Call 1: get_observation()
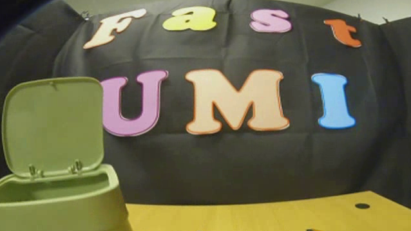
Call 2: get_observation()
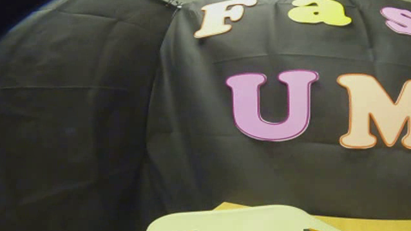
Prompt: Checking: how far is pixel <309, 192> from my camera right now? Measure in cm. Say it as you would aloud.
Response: fifty-eight centimetres

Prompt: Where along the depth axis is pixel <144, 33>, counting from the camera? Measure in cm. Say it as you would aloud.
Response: eighty-two centimetres

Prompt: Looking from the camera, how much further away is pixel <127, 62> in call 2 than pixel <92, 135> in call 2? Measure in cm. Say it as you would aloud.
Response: thirteen centimetres

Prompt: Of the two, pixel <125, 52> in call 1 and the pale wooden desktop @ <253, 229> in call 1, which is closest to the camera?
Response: the pale wooden desktop @ <253, 229> in call 1

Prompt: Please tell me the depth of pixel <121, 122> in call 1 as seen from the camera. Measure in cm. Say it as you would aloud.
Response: seventy-four centimetres

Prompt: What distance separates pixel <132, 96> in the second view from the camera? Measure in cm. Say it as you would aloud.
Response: seventy-eight centimetres

